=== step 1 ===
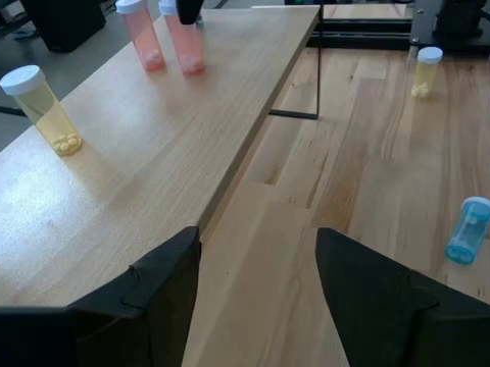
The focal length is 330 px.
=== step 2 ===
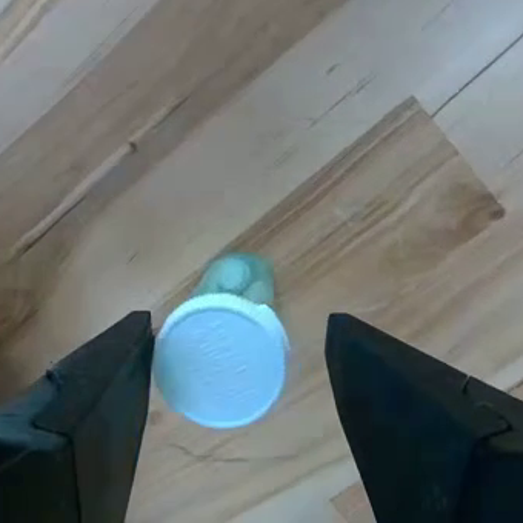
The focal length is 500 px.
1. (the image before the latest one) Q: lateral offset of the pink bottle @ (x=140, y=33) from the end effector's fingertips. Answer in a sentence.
The off-center distance of the pink bottle @ (x=140, y=33) from the gripper centerline is 4 in to the left.
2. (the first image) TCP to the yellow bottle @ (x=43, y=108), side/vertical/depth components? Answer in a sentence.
Getting the fingertips onto the yellow bottle @ (x=43, y=108) requires moving 6 in to the left, 1 in up and 5 in forward.
